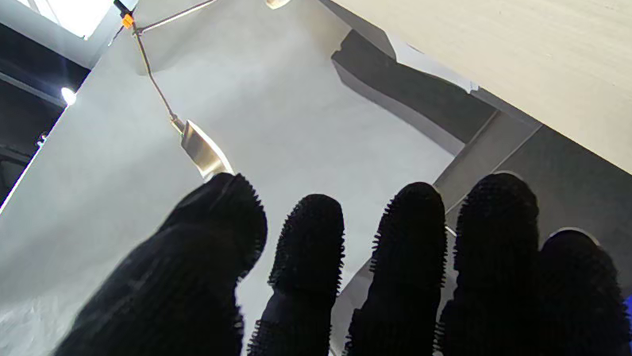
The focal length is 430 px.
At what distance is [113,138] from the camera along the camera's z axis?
39.25 inches

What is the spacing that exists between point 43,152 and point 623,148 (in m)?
1.133

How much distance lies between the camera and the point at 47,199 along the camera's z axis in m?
1.060

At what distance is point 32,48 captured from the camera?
5.789 metres

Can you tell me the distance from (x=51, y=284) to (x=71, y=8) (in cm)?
542.7

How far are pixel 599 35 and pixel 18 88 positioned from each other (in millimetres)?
6726

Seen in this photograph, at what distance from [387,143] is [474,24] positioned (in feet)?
1.009

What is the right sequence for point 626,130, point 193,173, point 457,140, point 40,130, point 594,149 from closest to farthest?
point 626,130 → point 594,149 → point 457,140 → point 193,173 → point 40,130

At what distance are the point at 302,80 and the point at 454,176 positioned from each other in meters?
0.390

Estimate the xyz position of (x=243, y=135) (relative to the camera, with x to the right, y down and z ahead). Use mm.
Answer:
(-140, -81, 876)

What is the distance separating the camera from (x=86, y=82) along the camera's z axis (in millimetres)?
1009

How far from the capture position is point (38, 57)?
574.8 centimetres

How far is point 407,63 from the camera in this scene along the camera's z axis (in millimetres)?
726

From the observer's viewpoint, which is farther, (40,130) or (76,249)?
(40,130)

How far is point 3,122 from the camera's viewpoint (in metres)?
4.995

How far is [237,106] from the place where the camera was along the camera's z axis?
88.4 centimetres

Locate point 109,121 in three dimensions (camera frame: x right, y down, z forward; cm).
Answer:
(-44.7, -12.0, 99.6)

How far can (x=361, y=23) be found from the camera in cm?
77.7

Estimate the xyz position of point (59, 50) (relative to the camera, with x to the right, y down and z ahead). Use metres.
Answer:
(-3.209, -1.587, 5.866)

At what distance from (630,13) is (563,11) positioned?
4.6 cm

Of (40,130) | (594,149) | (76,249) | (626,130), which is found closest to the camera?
(626,130)

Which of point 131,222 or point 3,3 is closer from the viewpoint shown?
point 131,222

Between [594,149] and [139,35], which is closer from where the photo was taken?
[594,149]
